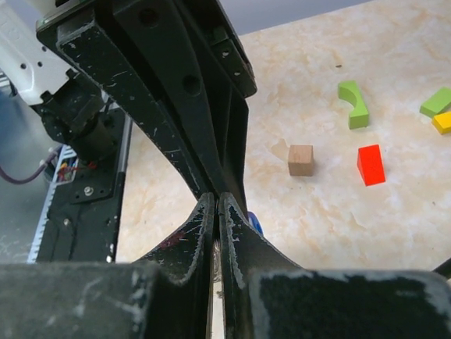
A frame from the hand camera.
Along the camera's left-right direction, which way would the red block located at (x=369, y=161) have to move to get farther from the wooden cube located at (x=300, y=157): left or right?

right

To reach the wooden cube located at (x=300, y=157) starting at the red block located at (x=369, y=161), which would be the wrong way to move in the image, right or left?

right

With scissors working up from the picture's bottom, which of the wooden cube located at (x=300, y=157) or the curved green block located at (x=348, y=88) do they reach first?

the wooden cube

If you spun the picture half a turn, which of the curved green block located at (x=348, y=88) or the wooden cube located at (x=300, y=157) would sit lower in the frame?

the curved green block

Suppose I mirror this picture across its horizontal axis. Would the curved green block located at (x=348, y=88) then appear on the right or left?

right

